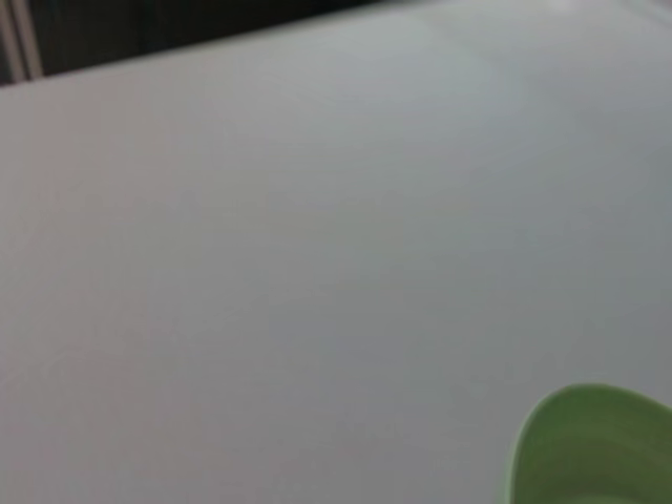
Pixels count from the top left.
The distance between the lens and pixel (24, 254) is 48 centimetres.
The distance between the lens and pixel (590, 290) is 49 centimetres.
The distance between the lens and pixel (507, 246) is 51 centimetres.
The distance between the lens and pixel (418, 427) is 40 centimetres.
